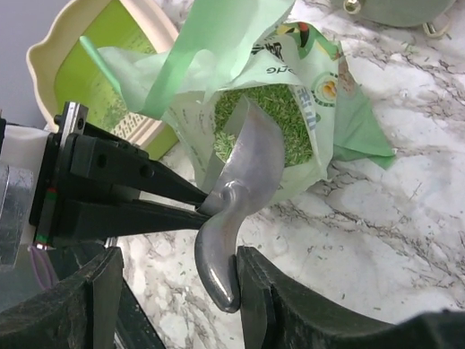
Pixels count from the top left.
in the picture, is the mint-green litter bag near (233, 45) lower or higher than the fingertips The mint-green litter bag near (233, 45) is higher in the picture.
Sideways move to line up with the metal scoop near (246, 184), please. 3.9 centimeters right.
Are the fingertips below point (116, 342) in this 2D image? No.
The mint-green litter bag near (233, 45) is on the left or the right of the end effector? Going by the photo, right.
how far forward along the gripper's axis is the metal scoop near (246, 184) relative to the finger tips 6.9 centimeters.
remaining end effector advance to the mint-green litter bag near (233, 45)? 19.9 centimeters forward.
